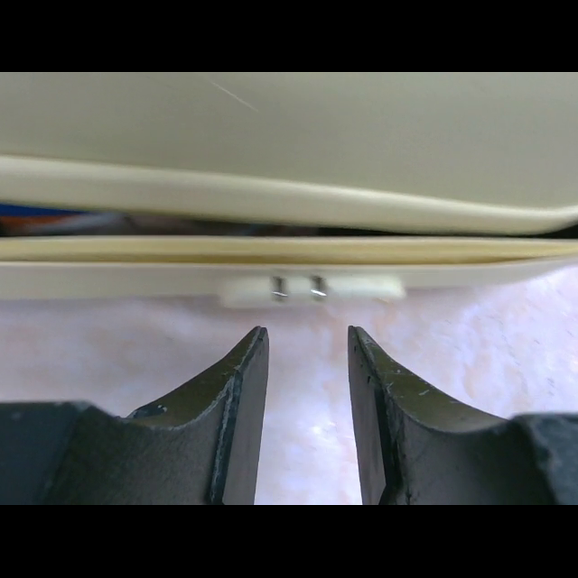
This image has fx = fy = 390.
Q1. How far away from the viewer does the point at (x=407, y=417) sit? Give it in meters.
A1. 0.068 m

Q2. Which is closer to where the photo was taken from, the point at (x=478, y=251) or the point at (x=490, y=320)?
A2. the point at (x=478, y=251)

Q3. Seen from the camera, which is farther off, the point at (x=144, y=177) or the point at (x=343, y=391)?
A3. the point at (x=343, y=391)

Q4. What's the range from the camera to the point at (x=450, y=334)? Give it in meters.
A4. 0.257 m

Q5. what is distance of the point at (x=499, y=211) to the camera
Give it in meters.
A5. 0.169 m

